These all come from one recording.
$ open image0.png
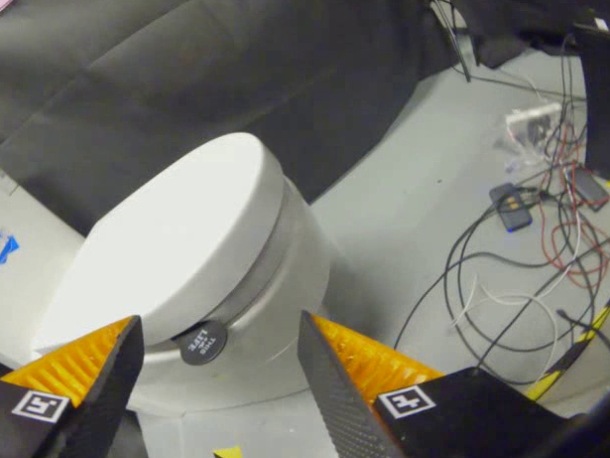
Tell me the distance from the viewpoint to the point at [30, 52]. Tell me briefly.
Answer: 41.5 cm.
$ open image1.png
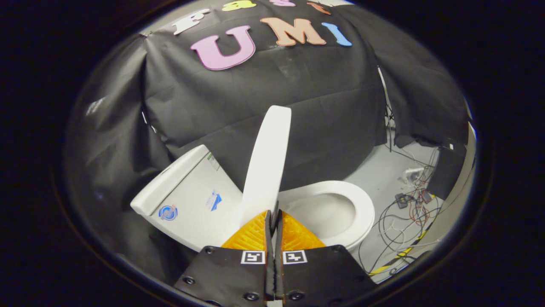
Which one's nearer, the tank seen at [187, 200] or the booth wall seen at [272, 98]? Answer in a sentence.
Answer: The tank is nearer.
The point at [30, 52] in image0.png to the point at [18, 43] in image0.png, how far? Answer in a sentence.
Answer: It comes to 4.7 cm.
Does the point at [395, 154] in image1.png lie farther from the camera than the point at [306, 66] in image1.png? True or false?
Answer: true
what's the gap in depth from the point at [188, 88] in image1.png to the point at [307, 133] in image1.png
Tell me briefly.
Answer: 23.1 cm farther.
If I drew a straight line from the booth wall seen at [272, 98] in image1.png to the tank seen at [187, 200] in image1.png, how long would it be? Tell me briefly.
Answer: Straight line: 58.4 cm.
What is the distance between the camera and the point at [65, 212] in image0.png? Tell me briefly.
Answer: 65.7 cm, roughly.
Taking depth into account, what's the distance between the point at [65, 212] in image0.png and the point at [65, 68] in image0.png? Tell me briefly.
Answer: roughly 41.7 cm
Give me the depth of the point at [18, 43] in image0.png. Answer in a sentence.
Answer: The camera is 38.6 cm from the point at [18, 43] in image0.png.
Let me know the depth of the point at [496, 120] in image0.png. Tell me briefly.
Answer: 77.3 cm from the camera.
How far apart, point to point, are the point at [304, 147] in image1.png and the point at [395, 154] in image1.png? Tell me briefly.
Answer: Around 89.3 cm, point to point.
